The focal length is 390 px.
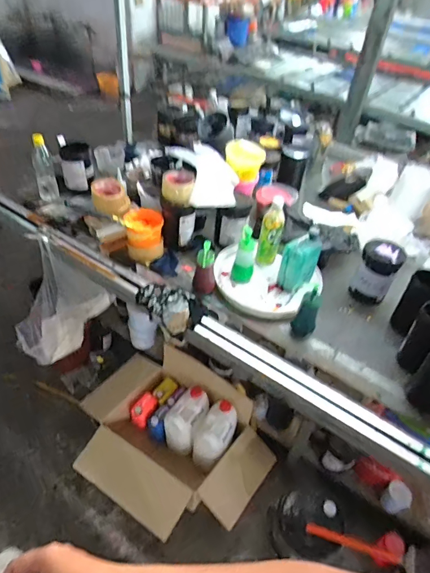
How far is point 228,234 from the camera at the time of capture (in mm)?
1179

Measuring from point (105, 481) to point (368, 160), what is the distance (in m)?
1.582

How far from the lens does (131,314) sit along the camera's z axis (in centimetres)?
158.9

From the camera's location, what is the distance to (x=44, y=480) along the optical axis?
4.717 ft

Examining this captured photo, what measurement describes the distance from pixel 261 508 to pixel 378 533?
39.2cm

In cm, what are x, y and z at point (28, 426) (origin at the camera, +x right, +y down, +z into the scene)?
(-75.6, 56.6, 157.8)

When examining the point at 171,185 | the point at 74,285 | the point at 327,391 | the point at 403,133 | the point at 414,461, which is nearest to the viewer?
the point at 414,461

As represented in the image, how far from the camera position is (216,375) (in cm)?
146.4

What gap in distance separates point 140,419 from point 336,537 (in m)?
0.777

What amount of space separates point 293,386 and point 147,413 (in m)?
0.834

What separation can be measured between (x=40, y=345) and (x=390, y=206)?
3.981 ft

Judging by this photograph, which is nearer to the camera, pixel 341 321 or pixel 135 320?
pixel 341 321

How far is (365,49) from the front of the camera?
73.58 inches

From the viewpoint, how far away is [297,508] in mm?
1230

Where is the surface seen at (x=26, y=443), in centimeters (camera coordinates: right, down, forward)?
(-74.6, 62.3, 154.2)

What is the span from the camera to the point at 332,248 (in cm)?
112.6

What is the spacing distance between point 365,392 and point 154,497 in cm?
83.9

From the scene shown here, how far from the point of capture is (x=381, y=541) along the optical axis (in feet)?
4.051

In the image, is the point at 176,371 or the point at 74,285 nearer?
the point at 74,285

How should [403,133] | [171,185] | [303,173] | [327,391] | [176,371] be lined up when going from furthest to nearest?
1. [403,133]
2. [176,371]
3. [303,173]
4. [171,185]
5. [327,391]

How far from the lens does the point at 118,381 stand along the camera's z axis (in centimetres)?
157.2

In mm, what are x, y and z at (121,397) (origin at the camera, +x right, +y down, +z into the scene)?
(-377, 445, 1563)
